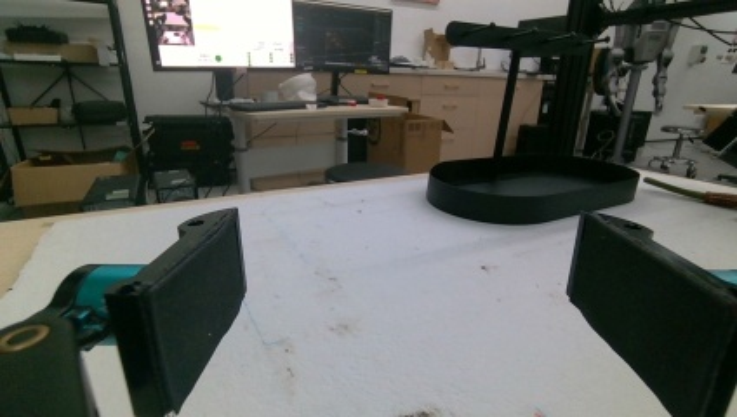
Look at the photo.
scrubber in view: NO
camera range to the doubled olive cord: can't see any doubled olive cord
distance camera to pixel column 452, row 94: 8.8 ft
